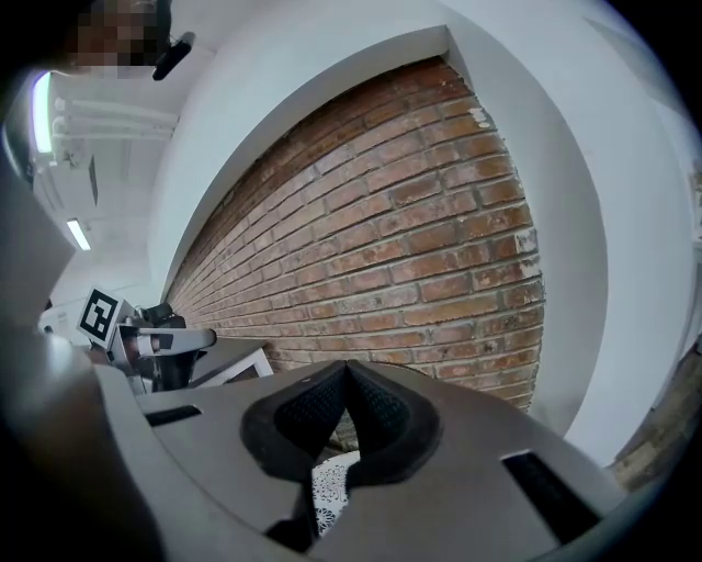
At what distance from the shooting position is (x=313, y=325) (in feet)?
1.86

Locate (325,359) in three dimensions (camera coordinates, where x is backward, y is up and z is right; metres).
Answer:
(-0.580, -0.292, -0.082)

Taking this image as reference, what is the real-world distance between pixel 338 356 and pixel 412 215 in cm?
49.5

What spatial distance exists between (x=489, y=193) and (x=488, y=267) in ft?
0.55

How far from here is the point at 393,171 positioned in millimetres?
359

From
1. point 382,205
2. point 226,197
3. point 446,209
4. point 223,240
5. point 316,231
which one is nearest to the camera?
point 446,209

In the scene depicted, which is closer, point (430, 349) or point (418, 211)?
point (418, 211)

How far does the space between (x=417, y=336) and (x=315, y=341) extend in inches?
14.07

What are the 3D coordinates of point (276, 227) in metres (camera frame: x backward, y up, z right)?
(-0.558, 0.194, -0.255)

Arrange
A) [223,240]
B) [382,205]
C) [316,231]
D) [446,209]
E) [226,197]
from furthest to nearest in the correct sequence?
[223,240] → [226,197] → [316,231] → [382,205] → [446,209]

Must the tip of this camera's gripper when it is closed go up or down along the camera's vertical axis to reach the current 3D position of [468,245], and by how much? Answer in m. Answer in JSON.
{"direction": "up", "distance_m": 0.135}

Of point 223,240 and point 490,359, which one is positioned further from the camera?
point 223,240

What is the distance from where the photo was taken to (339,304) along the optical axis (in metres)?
0.50

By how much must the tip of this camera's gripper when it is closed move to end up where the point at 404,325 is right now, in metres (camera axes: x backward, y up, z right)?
(-0.320, -0.067, 0.161)

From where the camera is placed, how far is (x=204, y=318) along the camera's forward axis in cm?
115.7

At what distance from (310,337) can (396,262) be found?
1.333 ft

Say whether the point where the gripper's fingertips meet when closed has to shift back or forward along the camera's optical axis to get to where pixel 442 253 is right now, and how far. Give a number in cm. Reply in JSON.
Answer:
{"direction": "forward", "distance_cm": 24.5}

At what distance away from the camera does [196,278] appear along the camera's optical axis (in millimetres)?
1069

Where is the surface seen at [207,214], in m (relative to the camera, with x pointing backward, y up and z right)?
(-0.681, 0.350, -0.730)

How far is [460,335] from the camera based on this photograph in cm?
36.4

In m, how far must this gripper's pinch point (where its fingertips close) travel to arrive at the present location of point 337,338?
0.45

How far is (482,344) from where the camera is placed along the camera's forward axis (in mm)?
342

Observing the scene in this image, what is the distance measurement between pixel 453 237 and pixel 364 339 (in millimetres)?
371

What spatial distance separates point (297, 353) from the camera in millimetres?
644

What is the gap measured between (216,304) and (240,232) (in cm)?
62.2

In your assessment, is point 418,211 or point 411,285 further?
point 411,285

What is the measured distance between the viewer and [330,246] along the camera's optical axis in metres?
0.48
